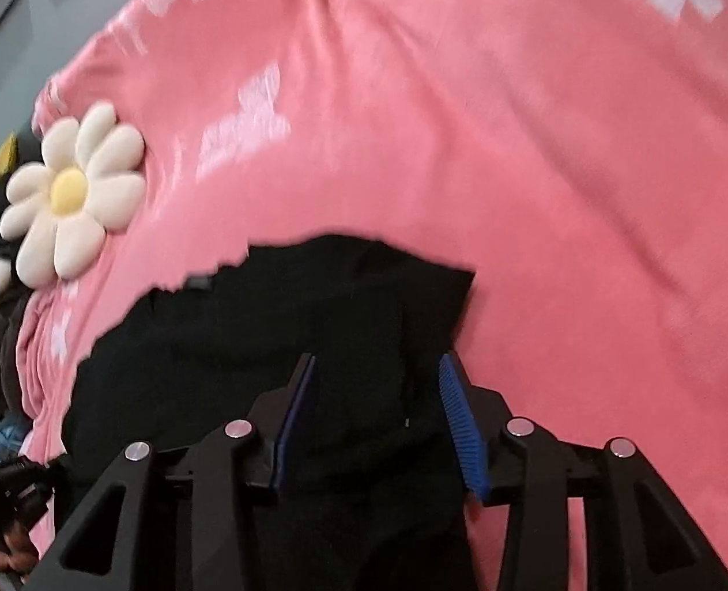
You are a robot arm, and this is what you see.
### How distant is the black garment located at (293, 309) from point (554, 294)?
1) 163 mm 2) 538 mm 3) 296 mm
1) 163 mm

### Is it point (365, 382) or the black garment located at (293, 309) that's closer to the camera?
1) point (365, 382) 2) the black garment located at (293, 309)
1) point (365, 382)

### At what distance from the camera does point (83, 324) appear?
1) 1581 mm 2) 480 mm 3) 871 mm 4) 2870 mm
2) 480 mm

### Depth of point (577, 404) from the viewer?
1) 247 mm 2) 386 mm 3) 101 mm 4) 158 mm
4) 158 mm

